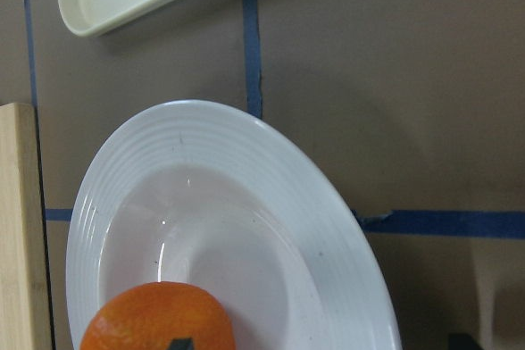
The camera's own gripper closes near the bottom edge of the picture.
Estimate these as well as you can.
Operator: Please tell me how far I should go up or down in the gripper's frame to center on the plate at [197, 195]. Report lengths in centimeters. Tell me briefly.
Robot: Go 5.1 cm up.
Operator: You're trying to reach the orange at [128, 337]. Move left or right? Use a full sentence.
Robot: In this image, the orange at [128, 337] sits on the gripper's left.
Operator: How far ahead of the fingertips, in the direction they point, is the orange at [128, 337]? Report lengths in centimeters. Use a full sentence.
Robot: The axial distance from the jaws to the orange at [128, 337] is 2.1 cm.
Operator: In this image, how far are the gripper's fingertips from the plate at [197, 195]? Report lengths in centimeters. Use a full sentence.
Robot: The distance from the fingertips to the plate at [197, 195] is 9.7 cm.
